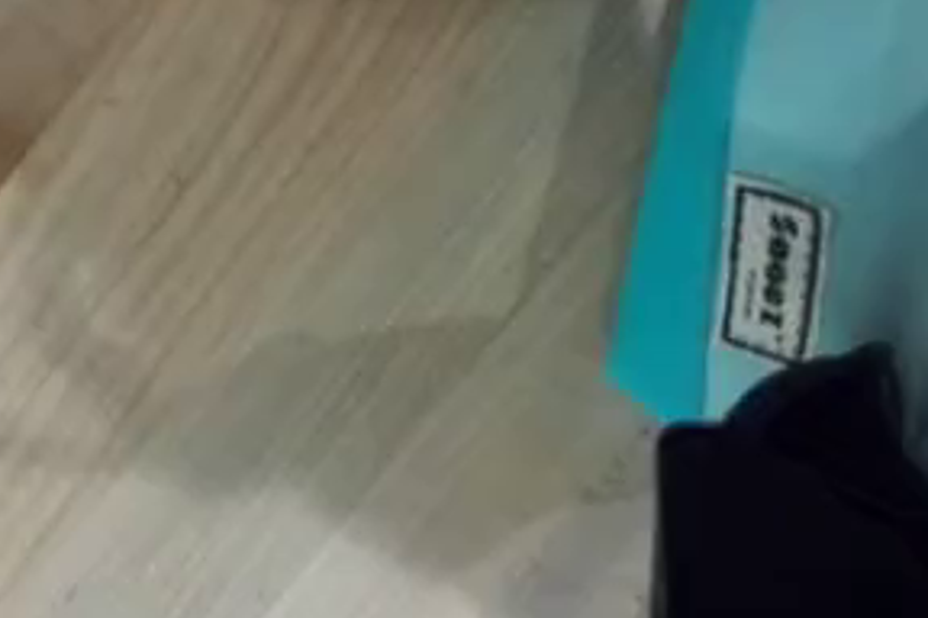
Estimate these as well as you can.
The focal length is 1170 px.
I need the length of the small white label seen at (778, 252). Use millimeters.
About 29 mm

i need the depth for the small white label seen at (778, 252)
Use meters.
About 0.21 m

